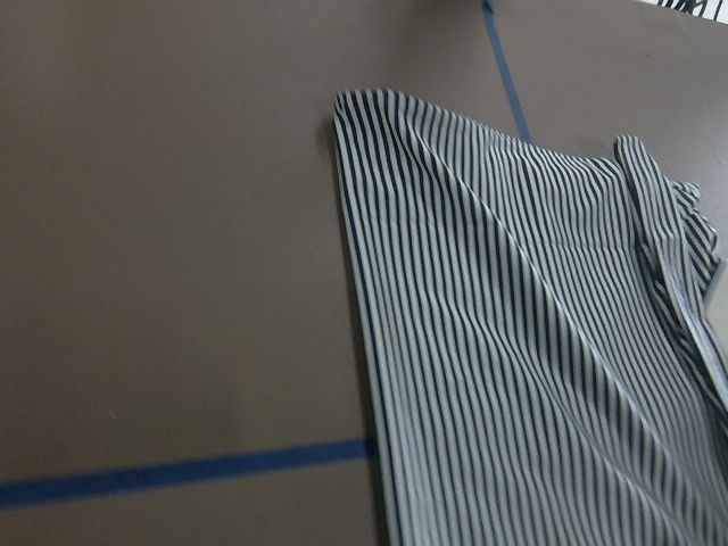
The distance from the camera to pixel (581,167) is 40 cm.
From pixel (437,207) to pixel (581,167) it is 15 cm.
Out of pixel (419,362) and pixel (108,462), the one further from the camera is pixel (419,362).
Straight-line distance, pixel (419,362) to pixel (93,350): 16 cm.
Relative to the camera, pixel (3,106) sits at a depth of 26 cm.
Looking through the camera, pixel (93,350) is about 23 cm away.
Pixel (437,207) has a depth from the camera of 32 cm.
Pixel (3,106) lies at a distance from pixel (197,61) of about 10 cm.
